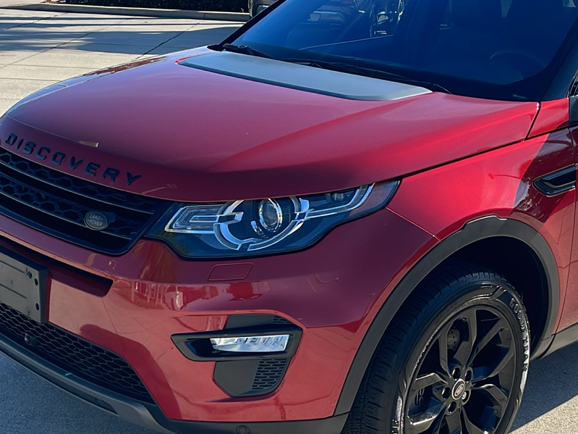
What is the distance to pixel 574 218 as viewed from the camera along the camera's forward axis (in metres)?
3.28

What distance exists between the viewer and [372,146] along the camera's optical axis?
9.16ft

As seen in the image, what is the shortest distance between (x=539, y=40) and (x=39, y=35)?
12.2m

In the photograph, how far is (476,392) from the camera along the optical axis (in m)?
3.22

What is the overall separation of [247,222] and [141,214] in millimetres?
316

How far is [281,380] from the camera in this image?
269 centimetres

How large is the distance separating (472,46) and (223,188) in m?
1.45

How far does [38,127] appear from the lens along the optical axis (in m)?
3.20

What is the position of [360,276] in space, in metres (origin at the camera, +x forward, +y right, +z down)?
(2.64, 0.20, 0.17)

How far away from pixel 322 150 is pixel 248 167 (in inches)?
8.9

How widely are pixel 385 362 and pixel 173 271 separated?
68cm

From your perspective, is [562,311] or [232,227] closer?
[232,227]

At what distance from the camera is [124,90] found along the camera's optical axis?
3.42 metres

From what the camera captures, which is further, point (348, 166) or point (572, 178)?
point (572, 178)

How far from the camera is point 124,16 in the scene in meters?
18.3

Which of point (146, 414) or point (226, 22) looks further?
point (226, 22)

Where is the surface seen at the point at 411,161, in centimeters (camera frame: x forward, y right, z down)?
(280, 37, -16)

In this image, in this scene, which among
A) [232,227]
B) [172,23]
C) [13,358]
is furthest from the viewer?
[172,23]

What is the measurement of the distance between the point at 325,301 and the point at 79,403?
158 cm

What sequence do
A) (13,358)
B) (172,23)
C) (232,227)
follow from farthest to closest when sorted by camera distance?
(172,23) > (13,358) > (232,227)

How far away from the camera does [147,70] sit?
377cm

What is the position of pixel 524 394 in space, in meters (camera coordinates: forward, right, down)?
(3.99, 1.02, 0.77)

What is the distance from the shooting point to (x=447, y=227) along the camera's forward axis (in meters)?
2.80
